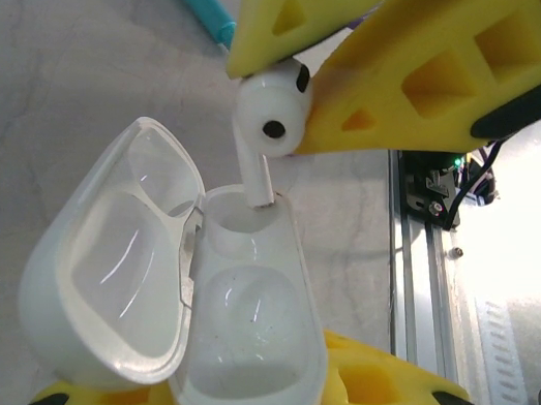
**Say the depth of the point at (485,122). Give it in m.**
0.075 m

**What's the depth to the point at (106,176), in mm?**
63 mm

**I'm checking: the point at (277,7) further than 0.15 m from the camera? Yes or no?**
no

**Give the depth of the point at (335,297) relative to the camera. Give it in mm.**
357 mm

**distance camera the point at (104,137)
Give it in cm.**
35.8 cm

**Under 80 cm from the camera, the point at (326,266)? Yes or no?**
yes

